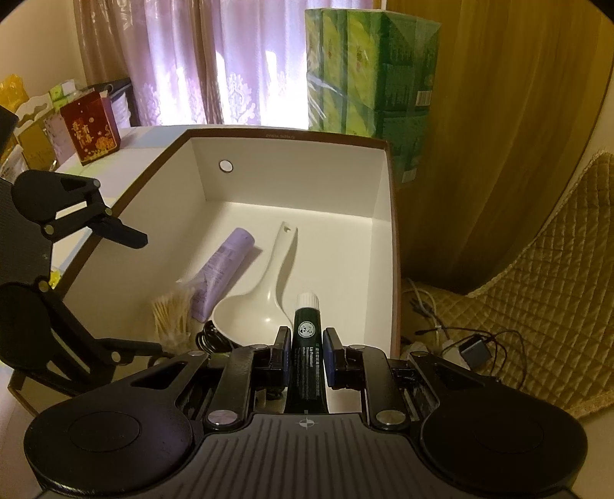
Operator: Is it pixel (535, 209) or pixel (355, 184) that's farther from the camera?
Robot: pixel (535, 209)
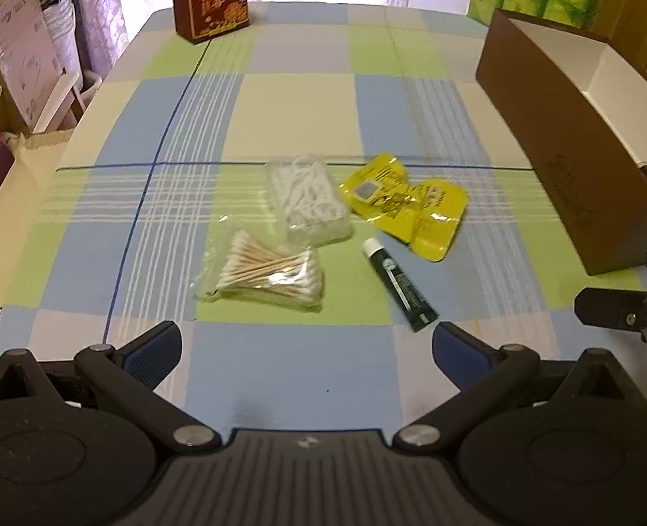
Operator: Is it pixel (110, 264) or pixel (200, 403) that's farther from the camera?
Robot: pixel (110, 264)
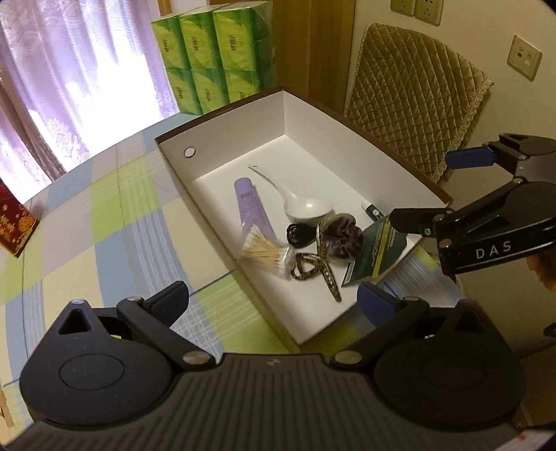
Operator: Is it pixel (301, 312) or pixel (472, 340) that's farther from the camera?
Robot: pixel (301, 312)
